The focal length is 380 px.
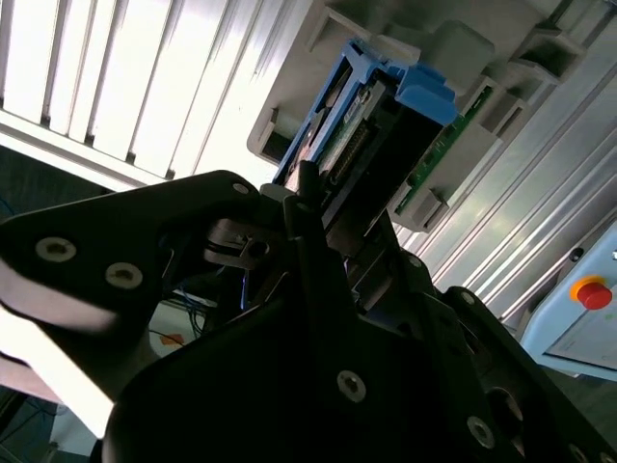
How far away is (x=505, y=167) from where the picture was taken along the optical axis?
14.91 inches

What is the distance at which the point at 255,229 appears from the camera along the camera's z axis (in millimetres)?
108

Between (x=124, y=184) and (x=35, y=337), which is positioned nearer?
(x=35, y=337)

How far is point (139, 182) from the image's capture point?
1.268 ft

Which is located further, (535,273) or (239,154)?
(535,273)

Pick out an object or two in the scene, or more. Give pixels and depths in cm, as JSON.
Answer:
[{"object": "red stop button", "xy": [590, 290], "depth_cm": 39.5}]

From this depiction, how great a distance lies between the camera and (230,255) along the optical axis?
0.110 meters

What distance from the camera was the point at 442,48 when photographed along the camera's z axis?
19.0cm

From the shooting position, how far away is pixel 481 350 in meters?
0.107

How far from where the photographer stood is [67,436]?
1.744m

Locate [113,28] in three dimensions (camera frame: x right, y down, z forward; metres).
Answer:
(-0.160, -0.166, 0.311)

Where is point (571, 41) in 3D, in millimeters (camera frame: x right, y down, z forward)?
(195, -139, 280)

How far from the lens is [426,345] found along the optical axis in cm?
8.7

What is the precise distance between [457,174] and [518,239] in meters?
0.122

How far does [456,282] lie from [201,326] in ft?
3.744

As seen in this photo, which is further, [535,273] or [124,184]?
[535,273]

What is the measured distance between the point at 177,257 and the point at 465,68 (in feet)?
0.570
